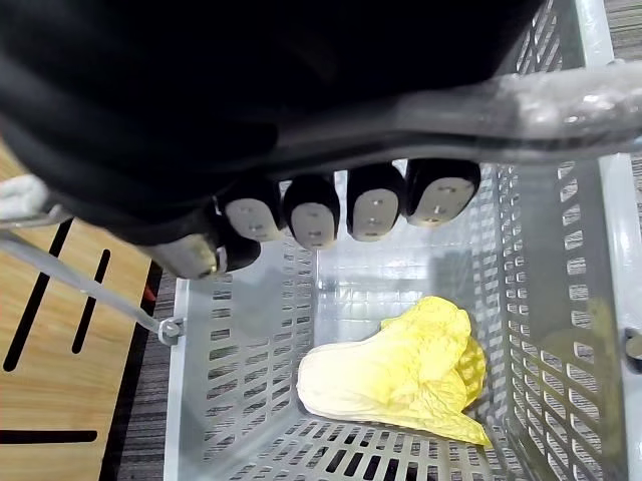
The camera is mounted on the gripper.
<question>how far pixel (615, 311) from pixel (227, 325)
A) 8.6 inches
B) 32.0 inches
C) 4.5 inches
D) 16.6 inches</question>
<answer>A)</answer>
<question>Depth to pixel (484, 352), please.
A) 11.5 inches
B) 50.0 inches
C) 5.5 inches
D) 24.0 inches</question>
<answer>A)</answer>
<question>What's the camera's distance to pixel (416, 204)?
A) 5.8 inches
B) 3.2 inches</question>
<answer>B)</answer>
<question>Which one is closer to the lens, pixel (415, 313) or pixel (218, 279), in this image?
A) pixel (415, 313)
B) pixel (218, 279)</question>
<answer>B)</answer>
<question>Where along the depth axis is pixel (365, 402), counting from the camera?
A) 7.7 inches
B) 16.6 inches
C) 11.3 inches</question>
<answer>C)</answer>
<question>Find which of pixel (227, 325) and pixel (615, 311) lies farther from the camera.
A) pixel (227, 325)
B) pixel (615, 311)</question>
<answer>A)</answer>
